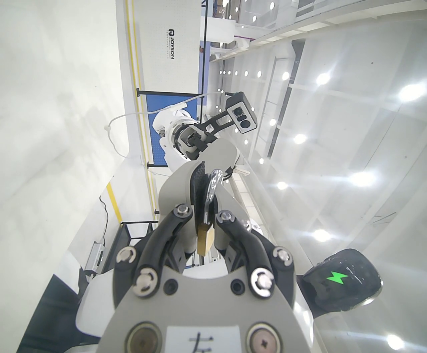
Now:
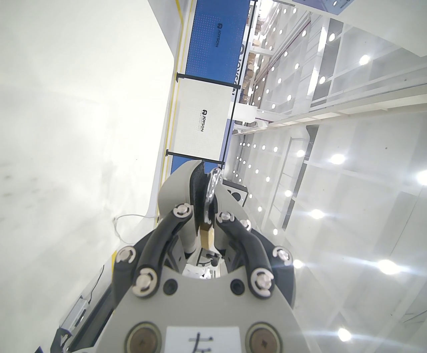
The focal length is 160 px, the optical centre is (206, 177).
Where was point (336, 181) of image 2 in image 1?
[320, 103]
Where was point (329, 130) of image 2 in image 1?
[316, 45]
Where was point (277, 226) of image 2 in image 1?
[263, 156]
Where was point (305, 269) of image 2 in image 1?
[288, 188]
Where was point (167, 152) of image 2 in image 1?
[138, 92]
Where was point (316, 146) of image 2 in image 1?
[302, 65]
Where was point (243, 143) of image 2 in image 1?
[223, 72]
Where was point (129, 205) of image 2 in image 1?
[105, 140]
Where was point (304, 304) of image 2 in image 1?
[287, 216]
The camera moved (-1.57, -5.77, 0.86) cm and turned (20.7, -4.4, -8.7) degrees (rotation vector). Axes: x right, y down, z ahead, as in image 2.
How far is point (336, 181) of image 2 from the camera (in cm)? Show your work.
In image 1: (320, 103)
Lens distortion: too large to triangulate
Estimated depth ≈ 377.8 cm
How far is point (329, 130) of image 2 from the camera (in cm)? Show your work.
In image 1: (316, 45)
Lens distortion: too large to triangulate
Estimated depth ≈ 414.9 cm
